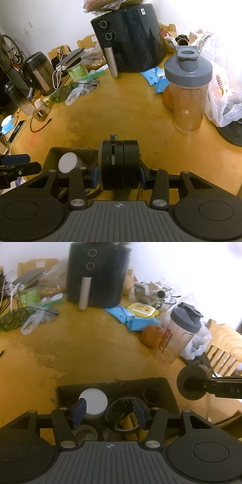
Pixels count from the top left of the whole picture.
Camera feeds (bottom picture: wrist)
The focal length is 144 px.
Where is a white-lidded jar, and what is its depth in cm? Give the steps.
Position in the image: (93, 401)
Edge pixels: (90, 388), (98, 418)
Apparent size = √((98 − 90)² + (418 − 388)²) = 31 px
True size ≈ 5.8 cm
Distance from the camera = focal length × true size ÷ apparent size = 144 × 5.8 ÷ 31 = 26.9 cm
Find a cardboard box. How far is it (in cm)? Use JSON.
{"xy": [167, 392], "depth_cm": 29.6}
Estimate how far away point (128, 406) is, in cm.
29.9
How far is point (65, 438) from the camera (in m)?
0.065
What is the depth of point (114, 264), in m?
0.431
